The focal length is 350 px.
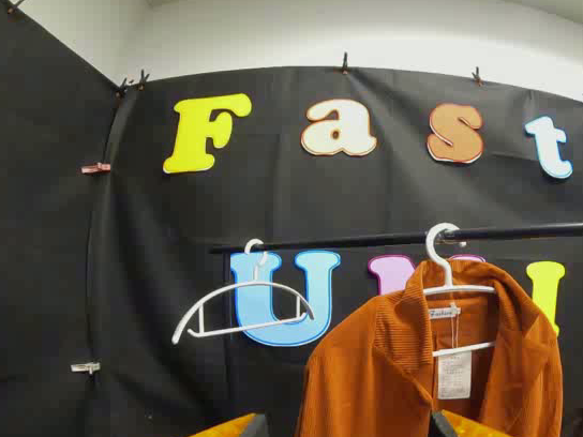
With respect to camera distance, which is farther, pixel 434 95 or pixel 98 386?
pixel 434 95

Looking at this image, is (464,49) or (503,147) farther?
(464,49)

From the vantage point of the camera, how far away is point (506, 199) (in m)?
0.983

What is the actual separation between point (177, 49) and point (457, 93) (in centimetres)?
136.5

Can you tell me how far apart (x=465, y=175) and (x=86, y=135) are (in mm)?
1348

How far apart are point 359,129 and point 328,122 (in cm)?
11.2

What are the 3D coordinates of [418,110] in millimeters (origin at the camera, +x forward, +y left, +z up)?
(1134, -443, 460)

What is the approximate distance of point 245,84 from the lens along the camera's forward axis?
1266 mm

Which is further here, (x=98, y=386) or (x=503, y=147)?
(x=503, y=147)

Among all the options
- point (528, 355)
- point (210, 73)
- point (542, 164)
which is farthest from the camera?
point (210, 73)

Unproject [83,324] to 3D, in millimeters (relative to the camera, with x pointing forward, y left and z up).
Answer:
(875, 666, -336)

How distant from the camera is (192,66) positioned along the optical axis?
144.8cm

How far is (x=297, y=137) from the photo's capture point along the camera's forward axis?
45.23 inches

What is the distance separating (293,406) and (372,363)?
0.658 metres

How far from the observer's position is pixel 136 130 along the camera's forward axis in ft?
3.962

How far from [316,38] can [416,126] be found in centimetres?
74.9

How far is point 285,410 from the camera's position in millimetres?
863

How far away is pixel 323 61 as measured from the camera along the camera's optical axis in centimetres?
134.0

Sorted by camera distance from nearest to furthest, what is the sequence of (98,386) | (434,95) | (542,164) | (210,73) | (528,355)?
(528,355), (98,386), (542,164), (434,95), (210,73)

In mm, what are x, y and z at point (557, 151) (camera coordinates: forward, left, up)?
(987, -981, 332)

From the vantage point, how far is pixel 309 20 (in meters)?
1.468

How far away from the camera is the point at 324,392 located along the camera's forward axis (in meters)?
0.366

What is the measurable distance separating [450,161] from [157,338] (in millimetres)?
1168
